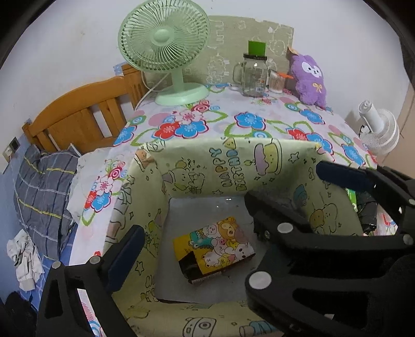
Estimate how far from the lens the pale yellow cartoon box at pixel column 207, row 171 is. 16.8 cm.
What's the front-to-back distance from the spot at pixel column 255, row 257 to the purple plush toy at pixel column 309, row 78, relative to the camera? 22.1 cm.
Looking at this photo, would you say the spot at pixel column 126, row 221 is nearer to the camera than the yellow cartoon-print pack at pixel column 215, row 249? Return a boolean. True
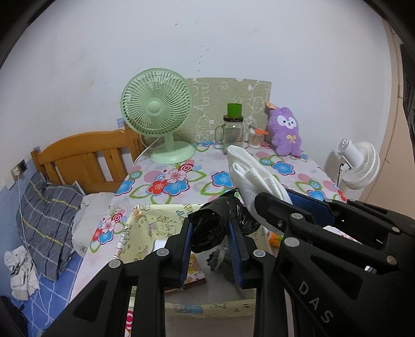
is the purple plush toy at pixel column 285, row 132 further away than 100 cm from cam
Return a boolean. False
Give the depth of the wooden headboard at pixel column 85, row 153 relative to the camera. 64.2 cm.
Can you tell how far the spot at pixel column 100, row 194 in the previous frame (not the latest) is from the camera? 23.2 cm.
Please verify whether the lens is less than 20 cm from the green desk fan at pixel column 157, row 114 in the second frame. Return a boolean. False
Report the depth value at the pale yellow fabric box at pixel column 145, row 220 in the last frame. 24.7 cm.
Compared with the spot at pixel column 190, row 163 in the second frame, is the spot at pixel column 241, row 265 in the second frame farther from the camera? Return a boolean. False
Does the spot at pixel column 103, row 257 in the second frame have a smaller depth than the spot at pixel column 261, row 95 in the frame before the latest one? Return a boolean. True
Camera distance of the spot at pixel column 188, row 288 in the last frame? 20.7 cm.
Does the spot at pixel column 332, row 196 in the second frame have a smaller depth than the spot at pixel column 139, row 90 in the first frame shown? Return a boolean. True
